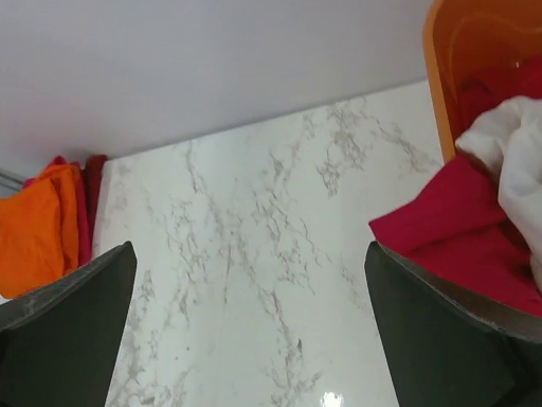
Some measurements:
Query: Of the two, the point at (528, 312) and the point at (12, 315), which is closest to the camera? Answer in JSON.
Result: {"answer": "point at (12, 315)"}
Query: How far away from the viewer does the point at (464, 240) sit? Answer in inches. Roughly is fine. Answer in JSON.
Result: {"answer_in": 10}
Query: Now find how far the point at (402, 66) is from the point at (528, 312). Answer in inches. Roughly is fine. Answer in JSON.
Result: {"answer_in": 13}
Query: Distance of the point at (143, 307) relative to the point at (12, 315)? Answer in inches. Roughly is fine. Answer in JSON.
Result: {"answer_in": 22}
Query: The point at (254, 187) from the point at (464, 240), distance? Answer in inches. Roughly is fine. Answer in JSON.
Result: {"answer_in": 14}
Query: which is deeper the point at (402, 66) or the point at (24, 201)
Answer in JSON.
Result: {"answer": "point at (24, 201)"}
